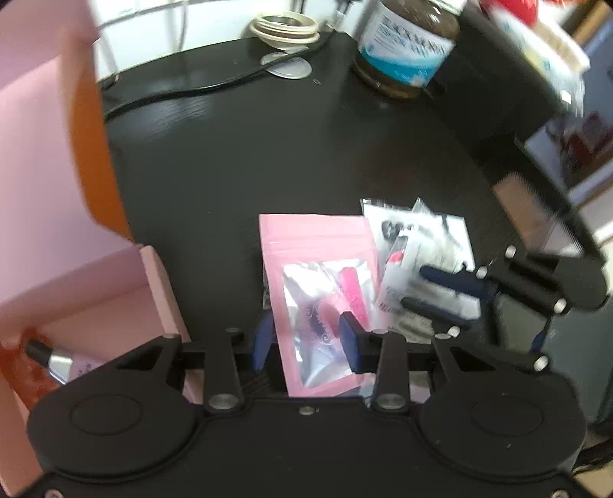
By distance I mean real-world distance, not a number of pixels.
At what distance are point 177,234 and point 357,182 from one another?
5.85 inches

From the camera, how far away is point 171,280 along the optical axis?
17.0 cm

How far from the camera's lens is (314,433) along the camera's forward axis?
5.0cm

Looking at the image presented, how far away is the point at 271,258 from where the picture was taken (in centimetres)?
17.5

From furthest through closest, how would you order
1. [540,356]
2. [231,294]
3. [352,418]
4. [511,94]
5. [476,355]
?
[511,94], [231,294], [540,356], [476,355], [352,418]

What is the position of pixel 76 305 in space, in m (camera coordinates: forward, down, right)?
(0.132, 0.034, -0.143)

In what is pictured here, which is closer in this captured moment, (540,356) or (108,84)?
(540,356)

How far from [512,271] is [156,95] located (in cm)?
33.7

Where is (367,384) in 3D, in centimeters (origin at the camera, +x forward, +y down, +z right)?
(17.0, 8.6, 3.9)

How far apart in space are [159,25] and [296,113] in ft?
0.672

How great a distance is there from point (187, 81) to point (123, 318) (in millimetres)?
236

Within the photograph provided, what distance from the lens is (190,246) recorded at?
0.181 m

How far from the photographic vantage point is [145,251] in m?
0.114

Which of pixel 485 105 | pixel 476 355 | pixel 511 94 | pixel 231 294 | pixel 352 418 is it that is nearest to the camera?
pixel 352 418

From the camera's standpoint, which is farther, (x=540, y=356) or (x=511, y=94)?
(x=511, y=94)

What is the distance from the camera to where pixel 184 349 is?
0.089 meters

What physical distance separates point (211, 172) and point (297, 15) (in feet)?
0.900

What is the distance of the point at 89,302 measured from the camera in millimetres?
139

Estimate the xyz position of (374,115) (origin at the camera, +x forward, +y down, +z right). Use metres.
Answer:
(0.282, -0.148, 0.074)

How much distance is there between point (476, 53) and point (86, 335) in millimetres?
485

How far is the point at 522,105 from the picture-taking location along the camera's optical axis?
243 millimetres

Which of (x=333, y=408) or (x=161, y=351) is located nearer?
(x=333, y=408)

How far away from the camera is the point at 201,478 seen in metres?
0.036
